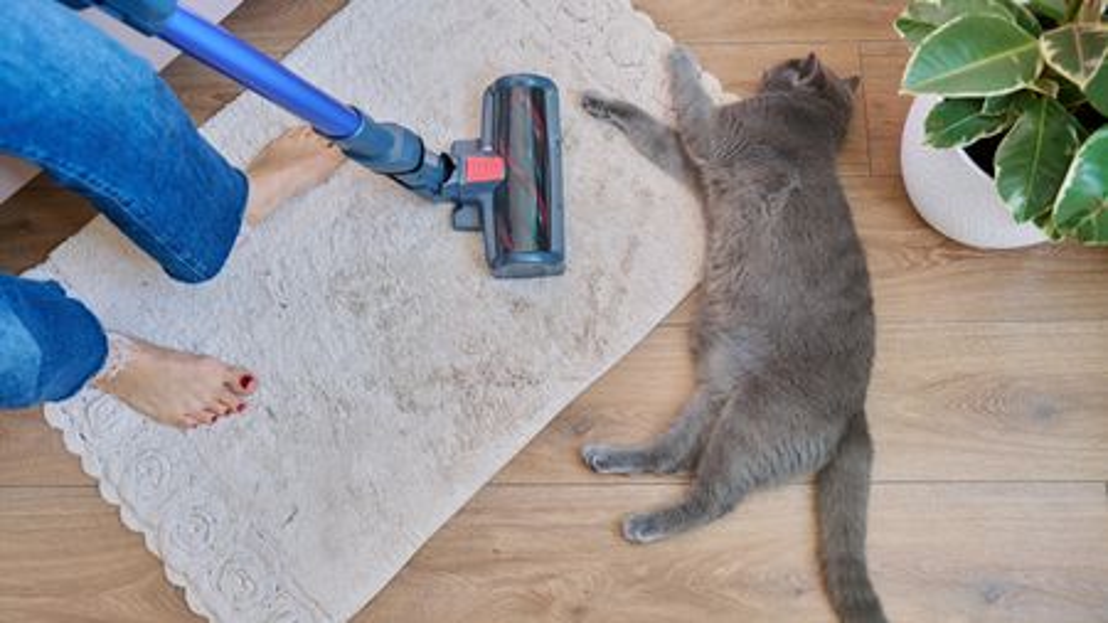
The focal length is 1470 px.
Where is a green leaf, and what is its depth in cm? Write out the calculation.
Position in the image: (973, 60)
Edges: (904, 72), (1037, 50)
Span in the image = sqrt((1037 - 904)^2 + (72 - 50)^2) = 135 px
Real span: about 13.3 cm
Distance from the camera = focal length * real span / span in the image = 1470 * 13.3 / 135 = 144.8 cm
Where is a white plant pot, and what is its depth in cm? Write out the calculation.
Position in the image: (956, 190)
Edges: (904, 124), (1010, 247)
Span in the image = sqrt((1010 - 904)^2 + (247 - 124)^2) = 162 px
Real span: about 19.0 cm
Distance from the camera = focal length * real span / span in the image = 1470 * 19.0 / 162 = 172.4 cm
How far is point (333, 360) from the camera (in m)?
1.785
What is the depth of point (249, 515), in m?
1.738
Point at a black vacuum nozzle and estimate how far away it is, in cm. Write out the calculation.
Position in the image: (515, 178)
Edges: (513, 75), (515, 277)
Span in the image = sqrt((515 - 513)^2 + (277 - 75)^2) = 202 px
Real span: about 24.0 cm
Distance from the camera = focal length * real span / span in the image = 1470 * 24.0 / 202 = 174.7 cm
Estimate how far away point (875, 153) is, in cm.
185.3
